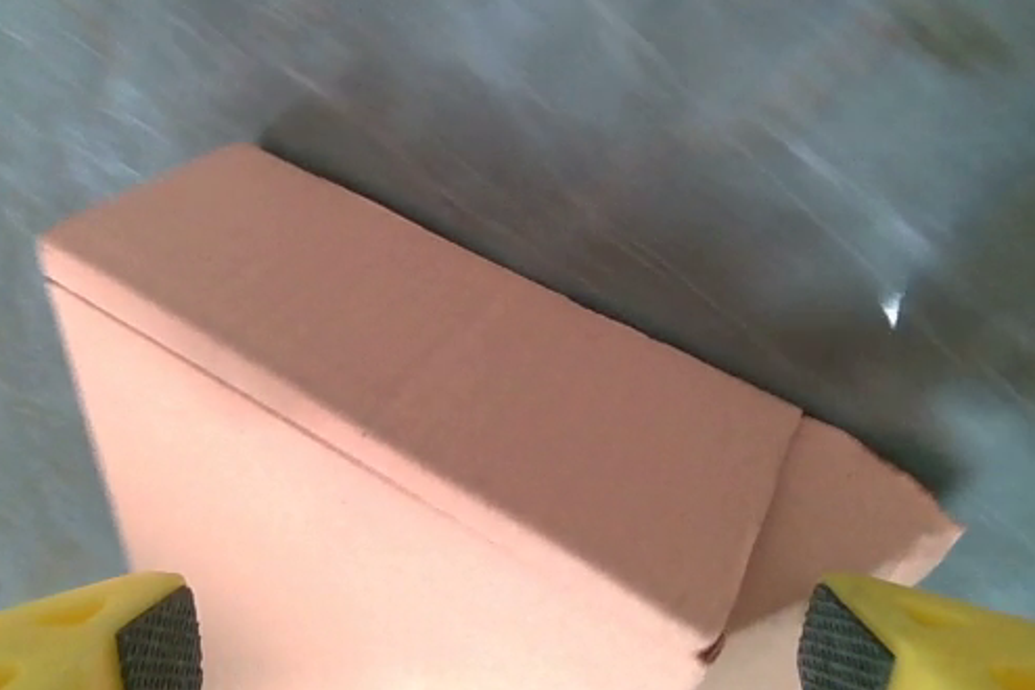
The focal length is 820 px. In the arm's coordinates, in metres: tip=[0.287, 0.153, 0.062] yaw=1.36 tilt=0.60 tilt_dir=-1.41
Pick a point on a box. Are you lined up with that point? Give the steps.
Box: pixel (448, 500)
Going straight down, the gripper lands at: (519, 581)
Error right in the picture ≈ -0.010 m
Error up in the picture ≈ 0.009 m
Picture right, in the arm's axes = (cos(yaw), sin(yaw)) = (cos(1.36), sin(1.36)) = (0.209, 0.978)
Picture up, in the arm's axes = (-sin(yaw), cos(yaw)) = (-0.978, 0.209)
Move = error right × picture right + error up × picture up = -0.010 × (0.209, 0.978) + 0.009 × (-0.978, 0.209) = (-0.011, -0.008) m
Goal = tip + move = (0.287, 0.153) + (-0.011, -0.008) = (0.276, 0.145) m
Length of the move = √((-0.011)² + (-0.008)²) = 0.014 m
Lined up (within 0.02 m)? 0.014 < 0.02, so yes
